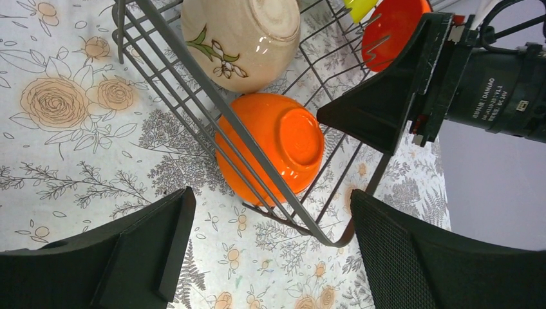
Operator: Horizontal direction for moving the dish rack near x=152, y=17 to the orange bowl near x=281, y=125? (left/right)
Robot: right
Operator: Across the image, toward the beige bowl near x=241, y=32, which way does the dish rack near x=152, y=17 need to go? Left or right?
Robot: right
Operator: With respect to the beige bowl near x=241, y=32, where is the dish rack near x=152, y=17 in depth from the camera: farther or closer?
Robot: closer
Operator: With the dish rack near x=152, y=17 as the destination, does the orange bowl near x=281, y=125 travel closer to the camera or farther from the camera?
Robot: closer
Operator: To get to the dish rack near x=152, y=17, what vertical direction in the photo does the orange bowl near x=281, y=125 need to move in?
Robot: up
Operator: To put the orange bowl near x=281, y=125 at the beige bowl near x=241, y=32, which way in the frame must it move? Answer with up or down.
Robot: up
